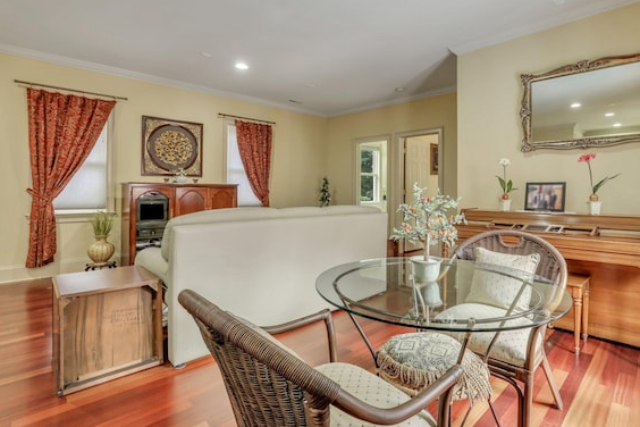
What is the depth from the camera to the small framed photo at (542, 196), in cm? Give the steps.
Edge pixels: (524, 196), (565, 196)
Real size parallel to the image plane ~ 37.9 cm
Size in the image = 565 - 524 = 41 px
Focal length ~ 340 px
Distance = focal length * real size / size in the image = 340 * 37.9 / 41 = 314.3 cm
